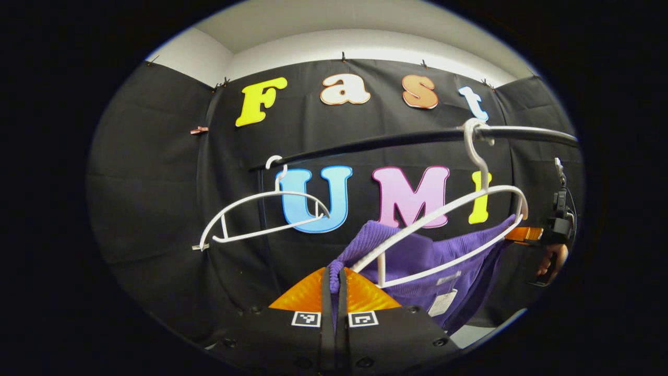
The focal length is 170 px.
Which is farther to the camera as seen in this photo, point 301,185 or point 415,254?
point 301,185

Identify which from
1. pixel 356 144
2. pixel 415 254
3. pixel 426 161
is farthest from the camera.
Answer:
pixel 426 161

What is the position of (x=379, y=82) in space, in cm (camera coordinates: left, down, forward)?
(-22.5, -60.9, 64.3)

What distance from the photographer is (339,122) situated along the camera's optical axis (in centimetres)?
66.8

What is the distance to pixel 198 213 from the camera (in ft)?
2.181

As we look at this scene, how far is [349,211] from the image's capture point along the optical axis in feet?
2.202

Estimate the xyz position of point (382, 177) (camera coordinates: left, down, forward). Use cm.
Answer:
(-19.5, -6.2, 64.8)

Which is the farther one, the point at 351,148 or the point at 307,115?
the point at 307,115

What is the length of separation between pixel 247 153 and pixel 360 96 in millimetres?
611

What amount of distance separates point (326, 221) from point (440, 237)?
53.4 centimetres

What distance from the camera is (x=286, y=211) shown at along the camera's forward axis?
2.281 ft

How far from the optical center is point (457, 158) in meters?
0.611

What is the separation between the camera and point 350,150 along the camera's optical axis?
0.238 metres

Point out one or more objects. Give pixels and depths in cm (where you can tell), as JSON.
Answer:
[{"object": "purple ribbed garment", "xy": [422, 258], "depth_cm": 16.8}, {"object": "black rail", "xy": [397, 138], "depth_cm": 18.8}, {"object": "white hanger", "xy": [443, 211]}]

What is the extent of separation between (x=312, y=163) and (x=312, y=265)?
52.0 cm

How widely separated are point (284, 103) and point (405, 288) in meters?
0.862

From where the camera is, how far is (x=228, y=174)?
0.708 metres

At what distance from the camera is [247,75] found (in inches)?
26.98
